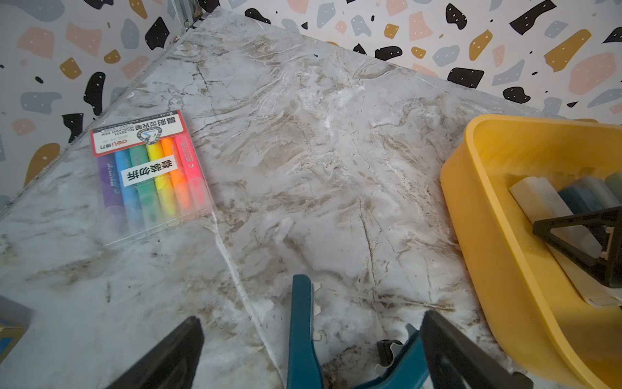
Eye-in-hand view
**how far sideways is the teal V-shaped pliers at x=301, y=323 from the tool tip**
About 0.004m left.

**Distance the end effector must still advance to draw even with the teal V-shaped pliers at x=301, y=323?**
The teal V-shaped pliers at x=301, y=323: 0.048m.

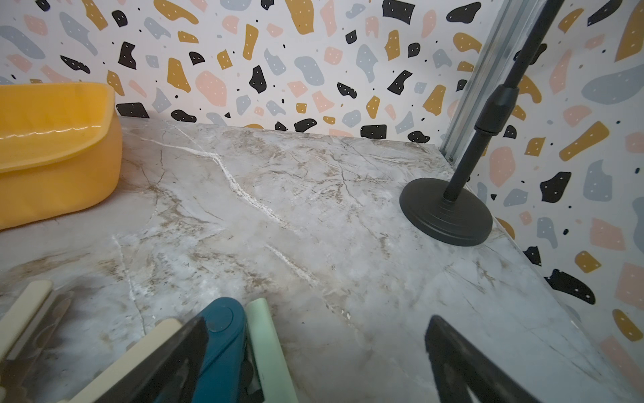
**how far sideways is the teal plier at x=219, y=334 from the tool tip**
About 0.061m left.

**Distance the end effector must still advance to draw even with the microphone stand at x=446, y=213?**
The microphone stand at x=446, y=213: 0.183m.

